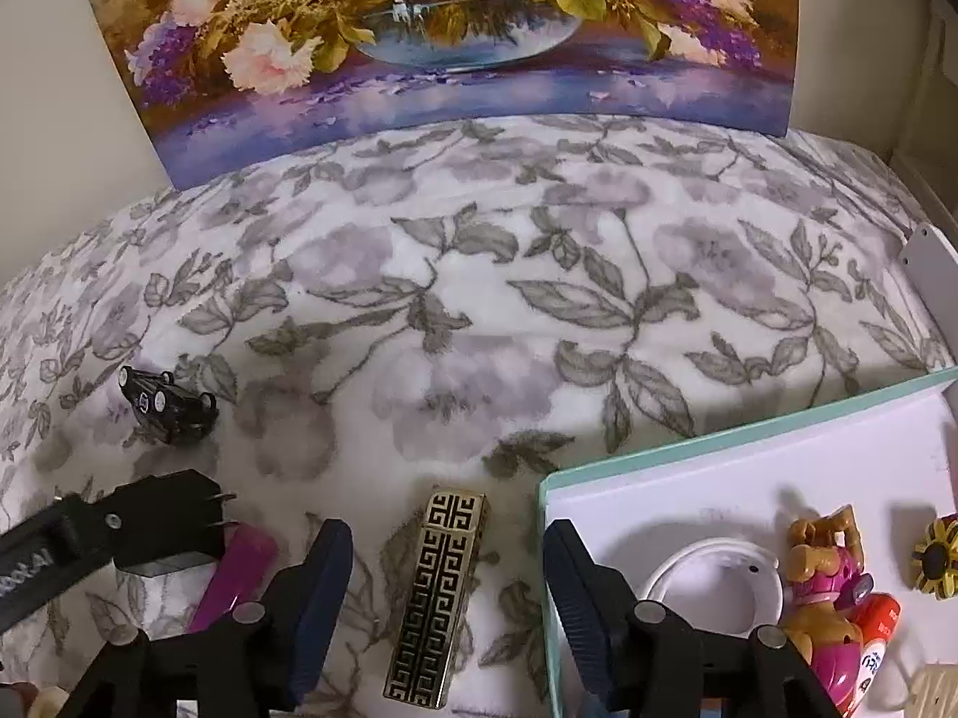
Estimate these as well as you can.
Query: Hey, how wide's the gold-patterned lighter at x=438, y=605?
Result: 20 millimeters
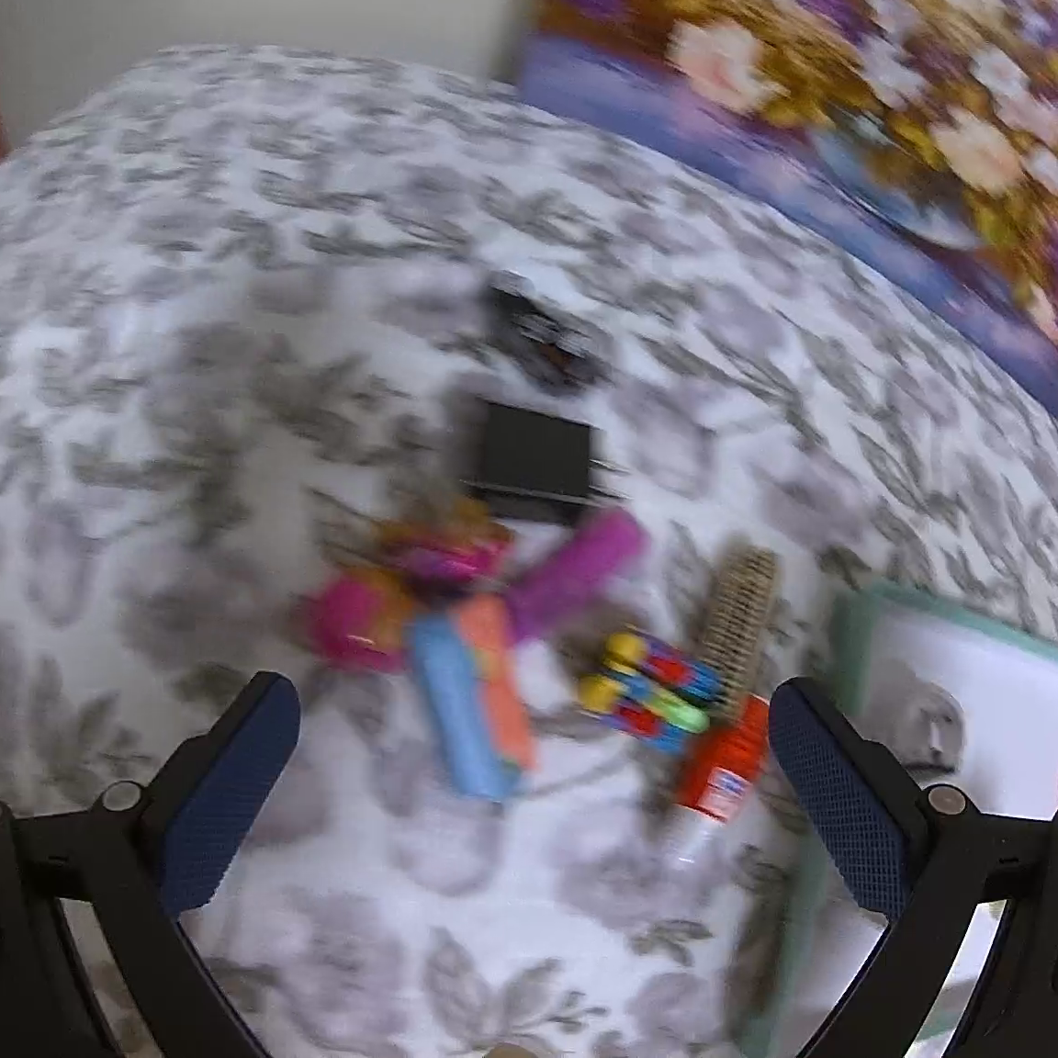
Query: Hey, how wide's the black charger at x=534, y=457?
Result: 50 millimeters
